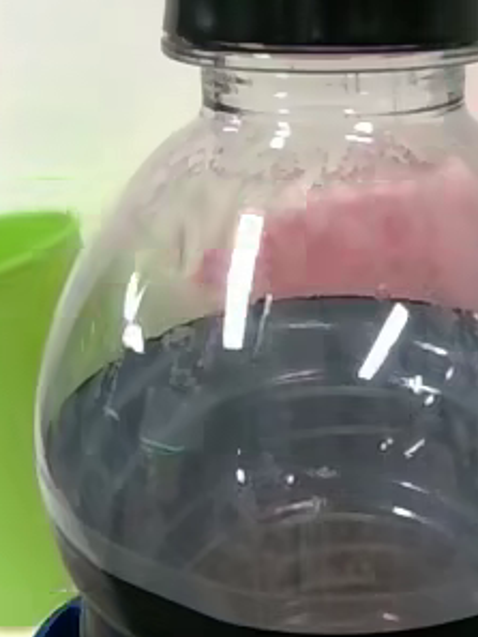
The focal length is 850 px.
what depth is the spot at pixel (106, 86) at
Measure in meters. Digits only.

0.540

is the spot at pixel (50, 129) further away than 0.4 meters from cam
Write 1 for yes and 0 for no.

1

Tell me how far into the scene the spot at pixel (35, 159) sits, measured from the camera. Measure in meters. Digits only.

0.601

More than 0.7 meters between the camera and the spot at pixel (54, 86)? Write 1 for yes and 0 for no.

0

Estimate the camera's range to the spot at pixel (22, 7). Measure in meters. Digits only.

0.547

